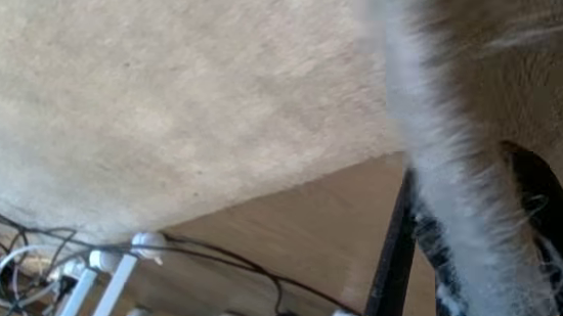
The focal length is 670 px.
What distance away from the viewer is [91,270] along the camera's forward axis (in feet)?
4.385

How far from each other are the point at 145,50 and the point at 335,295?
0.607 m

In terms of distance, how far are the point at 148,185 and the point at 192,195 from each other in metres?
0.069

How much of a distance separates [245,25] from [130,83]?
202mm

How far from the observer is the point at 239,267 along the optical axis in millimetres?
1120

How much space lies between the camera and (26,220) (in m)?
1.357

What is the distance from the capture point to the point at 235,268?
3.754 ft

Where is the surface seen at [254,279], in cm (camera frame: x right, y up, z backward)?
(-4.3, -21.3, -117.2)

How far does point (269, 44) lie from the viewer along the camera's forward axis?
53.6 centimetres

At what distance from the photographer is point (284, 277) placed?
43.23 inches

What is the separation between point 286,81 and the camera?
570 millimetres

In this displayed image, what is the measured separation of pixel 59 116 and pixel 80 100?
0.232ft

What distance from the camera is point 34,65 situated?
29.15 inches

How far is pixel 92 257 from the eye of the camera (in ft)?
4.341

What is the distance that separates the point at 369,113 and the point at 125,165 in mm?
428

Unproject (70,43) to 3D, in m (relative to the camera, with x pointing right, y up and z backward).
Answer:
(-0.188, 0.104, -0.666)

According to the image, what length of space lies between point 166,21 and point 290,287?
67.6 centimetres

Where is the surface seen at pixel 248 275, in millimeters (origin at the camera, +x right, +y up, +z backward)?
(-53, -203, -1159)
